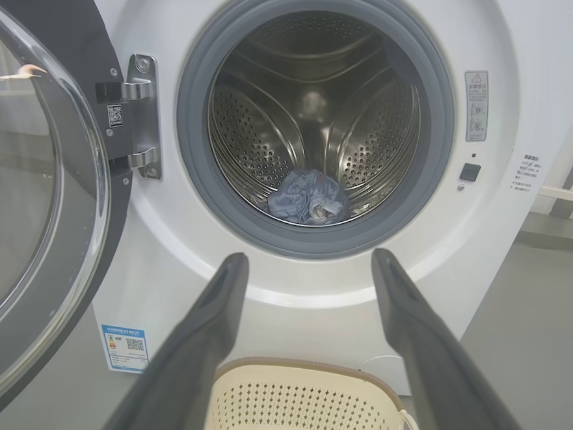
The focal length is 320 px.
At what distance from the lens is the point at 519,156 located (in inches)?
14.19

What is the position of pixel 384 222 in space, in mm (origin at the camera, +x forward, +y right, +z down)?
(432, 137, 12)

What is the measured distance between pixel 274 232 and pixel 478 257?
29.6 cm

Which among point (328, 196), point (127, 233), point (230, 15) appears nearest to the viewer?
point (230, 15)

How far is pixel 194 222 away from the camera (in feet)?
1.468

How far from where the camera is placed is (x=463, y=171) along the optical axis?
0.392 metres

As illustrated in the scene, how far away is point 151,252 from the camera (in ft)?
1.476

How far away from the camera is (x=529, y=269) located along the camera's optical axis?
1.106 m

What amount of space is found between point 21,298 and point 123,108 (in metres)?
0.195

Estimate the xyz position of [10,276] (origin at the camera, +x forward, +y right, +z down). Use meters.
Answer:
(0.272, -0.224, 0.050)

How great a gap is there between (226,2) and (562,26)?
352 millimetres

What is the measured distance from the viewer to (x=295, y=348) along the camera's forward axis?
521 mm

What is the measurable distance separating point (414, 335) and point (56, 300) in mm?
278

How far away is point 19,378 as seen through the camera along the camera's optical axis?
218mm

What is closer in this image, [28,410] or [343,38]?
[28,410]

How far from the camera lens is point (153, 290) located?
47.9 centimetres

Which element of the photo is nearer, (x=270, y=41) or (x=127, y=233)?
(x=127, y=233)

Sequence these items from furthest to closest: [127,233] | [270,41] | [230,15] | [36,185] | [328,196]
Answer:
[270,41] → [328,196] → [127,233] → [230,15] → [36,185]

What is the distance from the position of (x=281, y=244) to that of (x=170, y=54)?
0.877ft

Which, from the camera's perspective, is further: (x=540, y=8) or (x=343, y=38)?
(x=343, y=38)

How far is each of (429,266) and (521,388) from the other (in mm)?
481

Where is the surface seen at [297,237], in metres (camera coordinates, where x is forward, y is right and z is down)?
(0.473, 0.018, 0.034)

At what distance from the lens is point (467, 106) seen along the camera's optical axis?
0.358 meters
